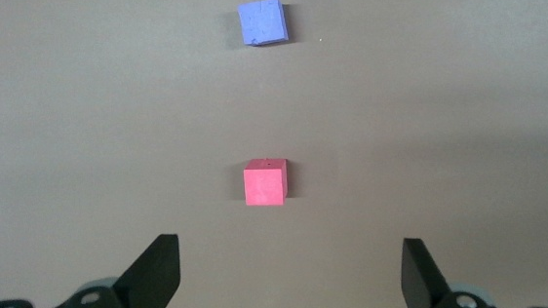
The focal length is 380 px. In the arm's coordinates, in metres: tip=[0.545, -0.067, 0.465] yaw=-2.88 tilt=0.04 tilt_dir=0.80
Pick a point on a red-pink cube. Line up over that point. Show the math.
Red-pink cube: pixel (263, 174)
Spot straight below the gripper: (318, 122)
Error right in the image ≈ -0.087 m
Error up in the image ≈ -0.074 m
Image right, in the arm's axes = (cos(yaw), sin(yaw)) = (cos(-2.88), sin(-2.88)) = (-0.966, -0.259)
Image up, in the arm's axes = (-sin(yaw), cos(yaw)) = (0.259, -0.966)
Move = error right · image right + error up · image up = -0.087 · (-0.966, -0.259) + (-0.074) · (0.259, -0.966) = (0.065, 0.094) m
Goal = tip + move = (0.545, -0.067) + (0.065, 0.094) = (0.610, 0.027) m
Length of the move = √(0.065² + 0.094²) = 0.114 m
Lined up to begin with (within 0.02 m)? 0.114 ≥ 0.02, so no
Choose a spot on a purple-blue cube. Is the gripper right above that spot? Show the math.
Purple-blue cube: pixel (263, 23)
Spot straight below the gripper: (318, 122)
Error right in the image ≈ -0.076 m
Error up in the image ≈ 0.156 m
Image right, in the arm's axes = (cos(yaw), sin(yaw)) = (cos(-2.88), sin(-2.88)) = (-0.966, -0.259)
Image up, in the arm's axes = (-sin(yaw), cos(yaw)) = (0.259, -0.966)
Move = error right · image right + error up · image up = -0.076 · (-0.966, -0.259) + 0.156 · (0.259, -0.966) = (0.114, -0.131) m
Goal = tip + move = (0.545, -0.067) + (0.114, -0.131) = (0.659, -0.198) m
Length of the move = √(0.114² + (-0.131)²) = 0.174 m
Lined up (within 0.02 m)? 0.174 ≥ 0.02, so no
